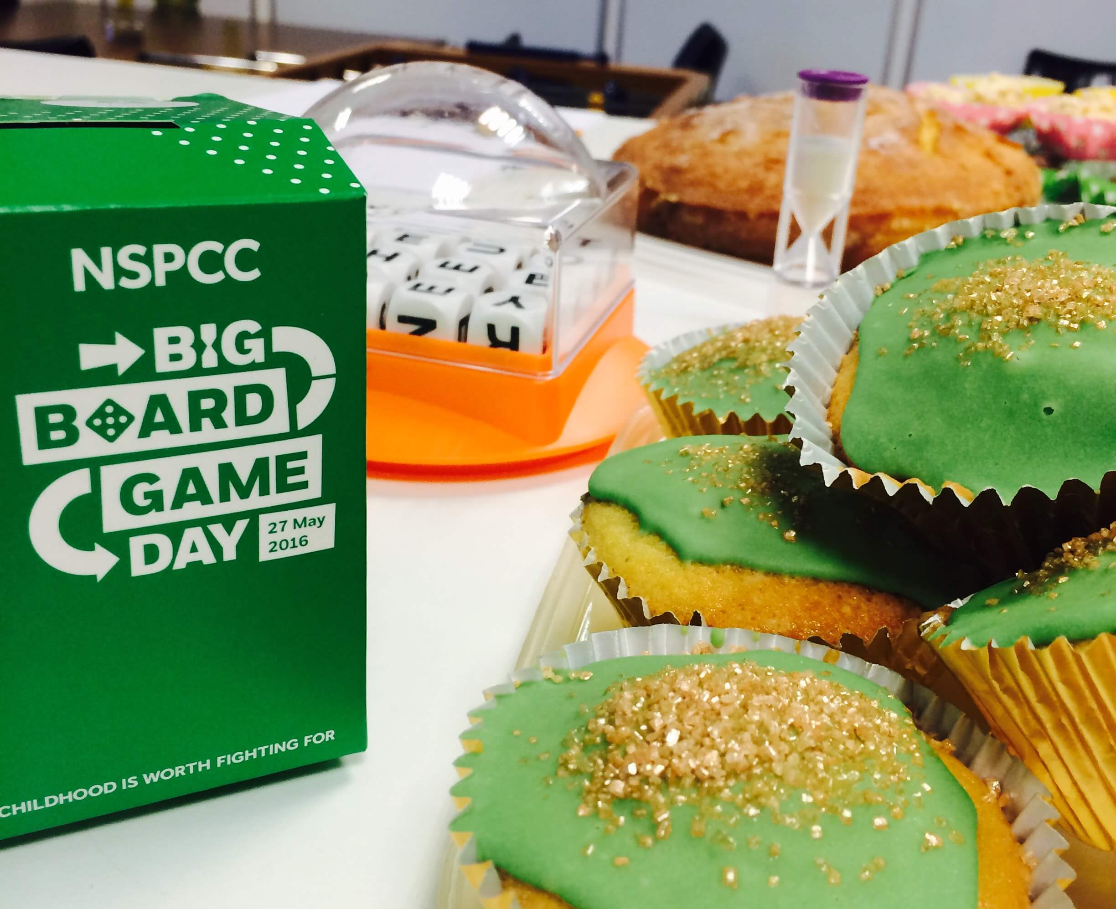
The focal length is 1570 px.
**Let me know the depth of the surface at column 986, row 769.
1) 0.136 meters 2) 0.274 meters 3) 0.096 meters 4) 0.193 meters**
2

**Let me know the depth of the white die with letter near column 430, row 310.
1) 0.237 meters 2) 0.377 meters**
2

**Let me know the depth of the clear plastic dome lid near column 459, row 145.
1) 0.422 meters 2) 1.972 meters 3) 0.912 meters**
1

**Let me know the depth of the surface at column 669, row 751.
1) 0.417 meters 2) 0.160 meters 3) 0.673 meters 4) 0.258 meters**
4

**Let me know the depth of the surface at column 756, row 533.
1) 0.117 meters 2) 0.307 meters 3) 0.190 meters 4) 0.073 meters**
2

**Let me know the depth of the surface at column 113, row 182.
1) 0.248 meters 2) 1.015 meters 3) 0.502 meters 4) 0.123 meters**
1

